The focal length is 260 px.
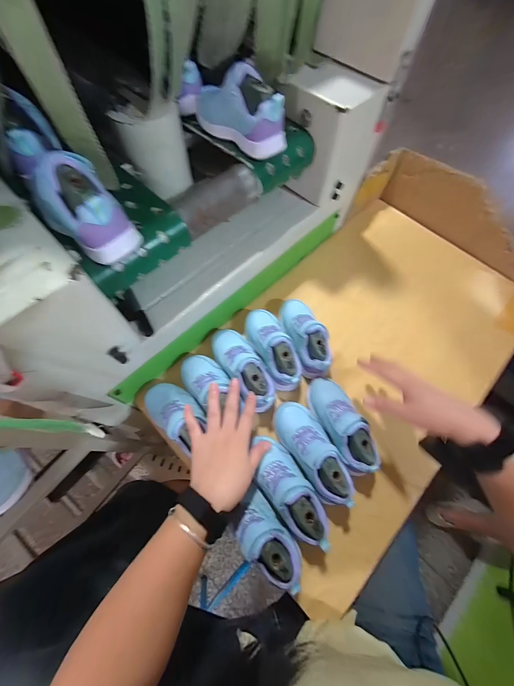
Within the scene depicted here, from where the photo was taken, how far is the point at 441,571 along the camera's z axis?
1012 millimetres

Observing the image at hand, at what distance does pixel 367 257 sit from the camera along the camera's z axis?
0.666m

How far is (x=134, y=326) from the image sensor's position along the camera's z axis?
0.417 metres

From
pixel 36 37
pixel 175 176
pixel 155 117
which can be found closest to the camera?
pixel 36 37

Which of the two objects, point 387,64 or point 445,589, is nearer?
point 387,64

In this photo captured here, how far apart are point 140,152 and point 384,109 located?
0.406 metres

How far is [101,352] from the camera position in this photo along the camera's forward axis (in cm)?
34.7

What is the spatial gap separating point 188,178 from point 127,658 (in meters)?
0.631

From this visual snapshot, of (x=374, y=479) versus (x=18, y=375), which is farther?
(x=374, y=479)

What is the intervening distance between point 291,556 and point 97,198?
0.484 m

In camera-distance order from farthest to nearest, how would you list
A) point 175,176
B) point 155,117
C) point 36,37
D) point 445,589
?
point 445,589, point 175,176, point 155,117, point 36,37

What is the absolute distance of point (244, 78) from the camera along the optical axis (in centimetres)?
35.7

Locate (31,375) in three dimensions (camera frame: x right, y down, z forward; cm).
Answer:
(-24.2, 3.5, 28.4)

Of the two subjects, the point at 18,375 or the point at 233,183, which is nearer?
the point at 18,375

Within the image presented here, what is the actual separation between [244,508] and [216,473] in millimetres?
87

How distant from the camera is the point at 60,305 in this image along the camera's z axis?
0.845 ft

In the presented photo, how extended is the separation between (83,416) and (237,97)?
525 mm

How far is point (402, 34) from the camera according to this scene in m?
0.369

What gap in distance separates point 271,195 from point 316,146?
0.350ft

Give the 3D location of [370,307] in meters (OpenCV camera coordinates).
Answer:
(0.261, -0.082, 0.608)

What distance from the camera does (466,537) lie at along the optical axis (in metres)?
1.004

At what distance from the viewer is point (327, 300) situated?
0.606m

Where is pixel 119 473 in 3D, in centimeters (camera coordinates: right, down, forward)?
(-30.8, 29.2, 59.0)
